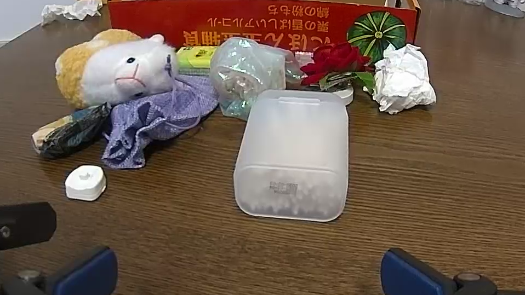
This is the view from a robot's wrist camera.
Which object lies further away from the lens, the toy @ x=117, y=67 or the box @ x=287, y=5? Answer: The box.
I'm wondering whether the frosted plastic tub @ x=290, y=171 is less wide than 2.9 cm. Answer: No.
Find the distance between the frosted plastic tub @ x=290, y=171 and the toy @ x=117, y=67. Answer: 16.8 cm.
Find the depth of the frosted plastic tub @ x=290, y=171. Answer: 21.8 cm.
